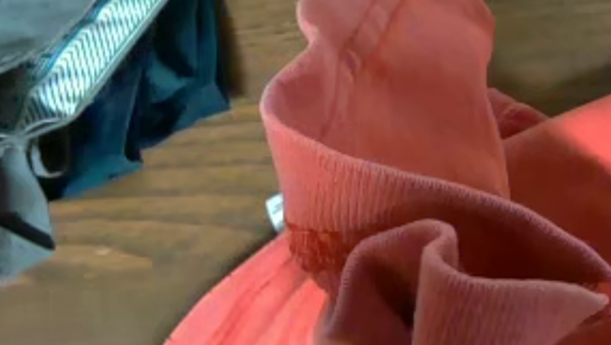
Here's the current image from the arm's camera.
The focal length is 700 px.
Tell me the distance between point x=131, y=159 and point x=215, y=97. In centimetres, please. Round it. 5 centimetres
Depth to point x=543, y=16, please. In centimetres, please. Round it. 31 centimetres
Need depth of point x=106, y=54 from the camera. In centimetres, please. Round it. 26 centimetres
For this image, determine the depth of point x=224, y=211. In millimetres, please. 338 millimetres
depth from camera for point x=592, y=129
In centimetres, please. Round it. 27 centimetres
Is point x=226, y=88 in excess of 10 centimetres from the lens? yes
